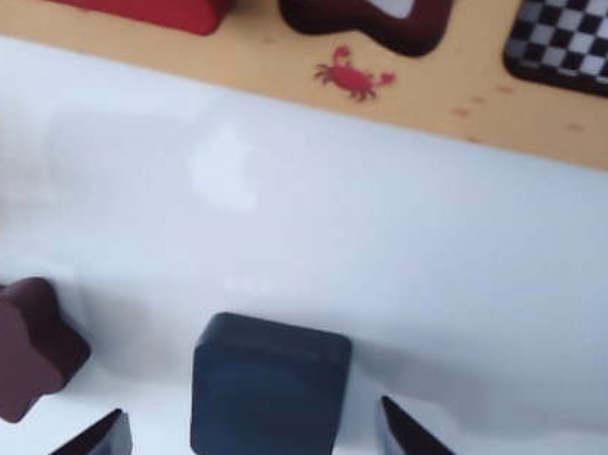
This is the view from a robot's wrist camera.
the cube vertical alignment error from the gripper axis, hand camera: up: 0.2 inches
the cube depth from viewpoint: 5.4 inches
